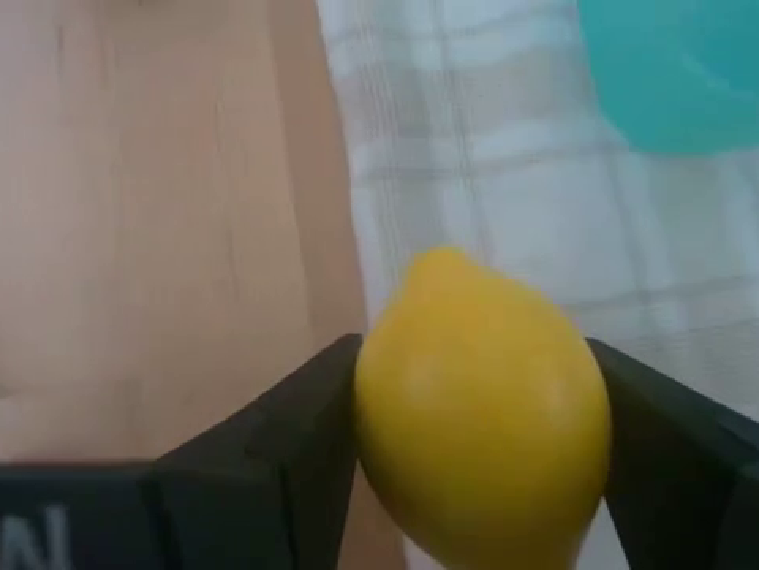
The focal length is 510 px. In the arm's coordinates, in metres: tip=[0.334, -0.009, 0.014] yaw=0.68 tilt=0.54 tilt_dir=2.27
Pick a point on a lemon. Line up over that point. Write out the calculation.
Lemon: pixel (484, 428)
Spot straight below the gripper: (474, 367)
Offset right in the picture: about -0.001 m
Offset up in the picture: about -0.009 m
Picture right, in the arm's axes = (cos(yaw), sin(yaw)) = (cos(0.68), sin(0.68)) = (0.778, 0.629)
Picture up, in the arm's axes = (-sin(yaw), cos(yaw)) = (-0.629, 0.778)
Move = offset right * picture right + offset up * picture up = -0.001 * (0.778, 0.629) + (-0.009) * (-0.629, 0.778) = (0.005, -0.008) m
Goal = tip + move = (0.334, -0.009) + (0.005, -0.008) = (0.339, -0.017) m
Distance to move = sqrt(0.005^2 + (-0.008)^2) = 0.009 m
Lined up before the move (within 0.02 m)? 0.009 < 0.02, so yes
